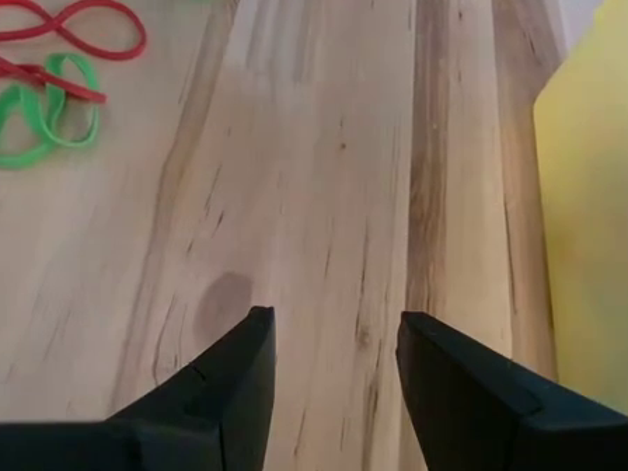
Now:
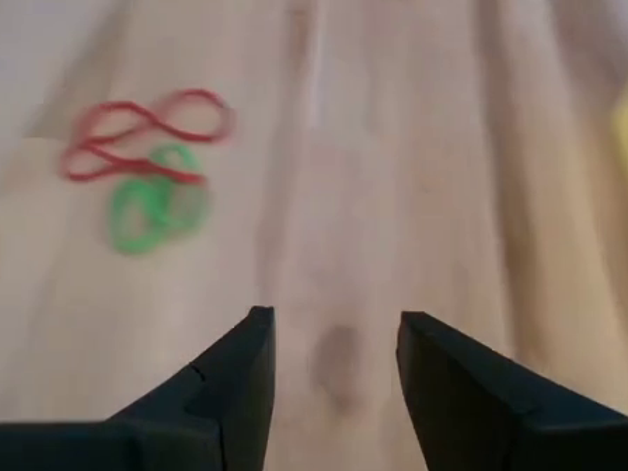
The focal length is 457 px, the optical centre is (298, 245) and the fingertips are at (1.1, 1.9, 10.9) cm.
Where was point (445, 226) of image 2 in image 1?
[358, 187]
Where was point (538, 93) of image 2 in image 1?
[469, 72]
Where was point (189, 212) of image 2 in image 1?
[82, 133]
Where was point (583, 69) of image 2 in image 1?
[515, 57]
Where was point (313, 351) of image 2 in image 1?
[202, 295]
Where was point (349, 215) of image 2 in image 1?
[262, 161]
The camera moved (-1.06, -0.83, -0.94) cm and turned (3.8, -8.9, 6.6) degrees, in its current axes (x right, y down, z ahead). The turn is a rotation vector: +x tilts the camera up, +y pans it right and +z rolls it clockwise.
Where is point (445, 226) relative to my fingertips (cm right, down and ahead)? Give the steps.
Same point in image 1: (358, 187)
Lens distortion: small
With the camera's turn undone = (358, 187) rotated by (-3.8, 8.9, -6.6) degrees = (426, 205)
Parallax in y = 205 − 226 = -21 px
Pixels from centre = 205 − 245 = -40 px
Depth = (focal length × move down − pixels from centre × move ahead) ÷ parallax = (457 × (-0.83) − (-40) × (-0.94)) ÷ (-21) = (-379.31 − 37.6) ÷ (-21) = -416.91 ÷ (-21) = 19.9 cm
Right of the camera = (x − centre x) × depth ÷ focal length = (445 − 298) × 19.9 ÷ 457 = 6.4 cm
Down from the camera = (y − centre y) × depth ÷ focal length = (226 − 245) × 19.9 ÷ 457 = -0.8 cm
Offset = (right, down, depth) − fingertips = (6.4, -0.8, 19.9) − (1.1, 1.9, 10.9) = (5.3, -2.7, 9.0) cm
Between the fingers? no
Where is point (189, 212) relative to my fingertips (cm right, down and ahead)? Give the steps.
Same point in image 1: (82, 133)
Lens distortion: small
With the camera's turn undone = (82, 133) rotated by (-3.8, 8.9, -6.6) degrees = (157, 190)
Parallax in x = 157 − 189 = -32 px
Pixels from centre = 157 − 298 = -141 px
Depth = (focal length × move right − pixels from centre × move ahead) ÷ parallax = (457 × (-1.06) − (-141) × (-0.94)) ÷ (-32) = (-484.42 − 132.54) ÷ (-32) = -616.96 ÷ (-32) = 19.3 cm
Right of the camera = (x − centre x) × depth ÷ focal length = (189 − 298) × 19.3 ÷ 457 = -4.6 cm
Down from the camera = (y − centre y) × depth ÷ focal length = (212 − 245) × 19.3 ÷ 457 = -1.4 cm
Offset = (right, down, depth) − fingertips = (-4.6, -1.4, 19.3) − (1.1, 1.9, 10.9) = (-5.7, -3.3, 8.4) cm
Between the fingers? no
